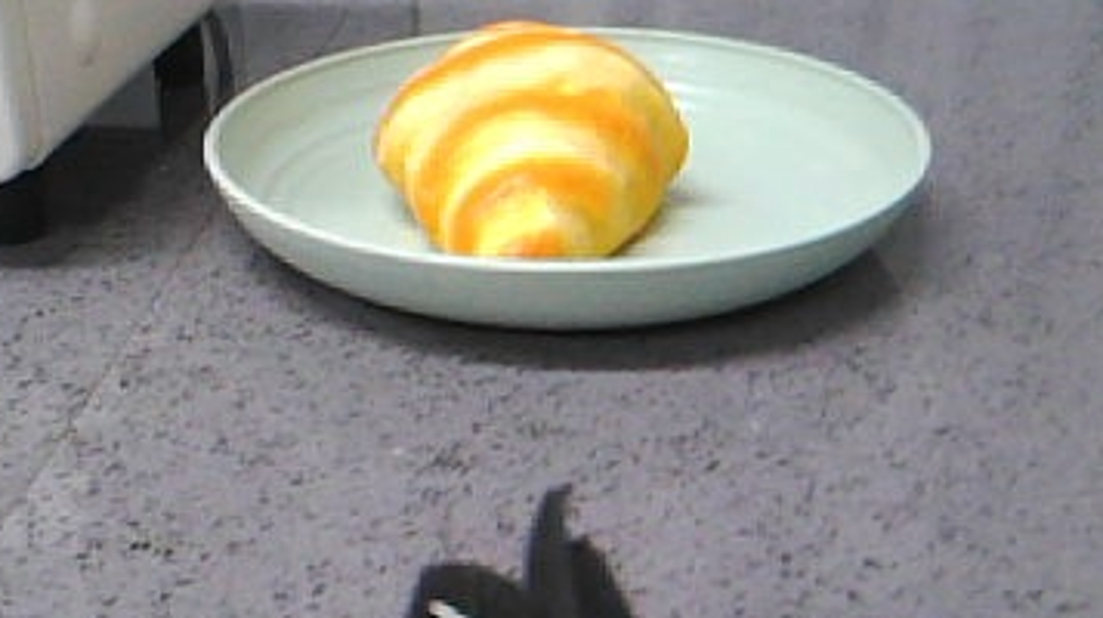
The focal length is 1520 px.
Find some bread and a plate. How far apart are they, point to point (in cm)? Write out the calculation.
Bread: pixel (536, 140), depth ≈ 37.7 cm
Plate: pixel (811, 156), depth ≈ 44.8 cm
Difference in the image plane ≈ 8.3 cm
Depth difference = 44.8 − 37.7 = 7.1 cm
Straight-line distance = √(difference in the image plane² + depth difference²) = √(8.3² + 7.1²) = 10.9 cm
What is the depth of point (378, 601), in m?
0.271
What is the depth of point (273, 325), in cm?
37.2
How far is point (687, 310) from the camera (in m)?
0.347
